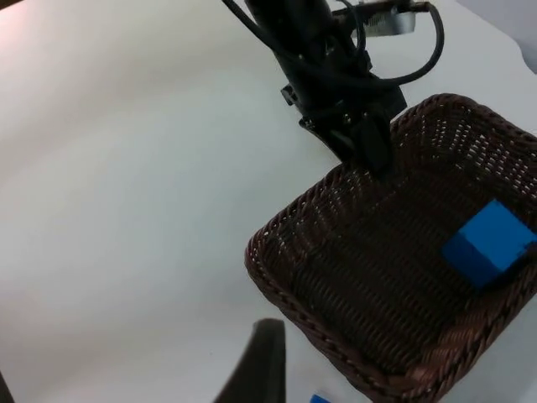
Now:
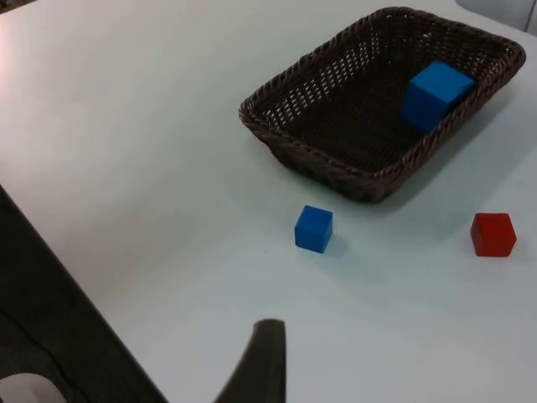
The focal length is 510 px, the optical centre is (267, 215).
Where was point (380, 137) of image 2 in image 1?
[412, 279]
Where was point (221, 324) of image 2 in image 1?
out of view
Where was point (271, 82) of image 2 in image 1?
[288, 209]
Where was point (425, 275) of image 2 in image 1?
out of view
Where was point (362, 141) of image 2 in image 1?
[390, 283]
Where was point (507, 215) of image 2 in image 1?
out of view
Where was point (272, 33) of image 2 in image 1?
hidden
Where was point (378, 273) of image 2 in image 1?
out of view
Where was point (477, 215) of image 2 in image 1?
out of view
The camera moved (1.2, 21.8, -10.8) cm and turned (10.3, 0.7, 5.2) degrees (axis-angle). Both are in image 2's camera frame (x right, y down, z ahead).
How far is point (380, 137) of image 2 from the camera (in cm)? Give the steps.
Same point in image 1: (412, 279)
Lens distortion: small
With the camera's turn undone = (412, 279) rotated by (-10.3, -0.7, -5.2) degrees = (420, 361)
Parallax in y = 361 − 137 = 224 px
Pixels from centre = 361 − 215 = 146 px
Depth = (focal length × move down − pixels from centre × move ahead) ÷ parallax = (510 × 21.8 − 146 × (-10.8)) ÷ 224 = (11118 − (-1576.8)) ÷ 224 = 12694.8 ÷ 224 = 56.7 cm
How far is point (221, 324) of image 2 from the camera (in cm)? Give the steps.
Same point in image 1: out of view, so can't triangulate
Depth by eye ≈ 43.4 cm
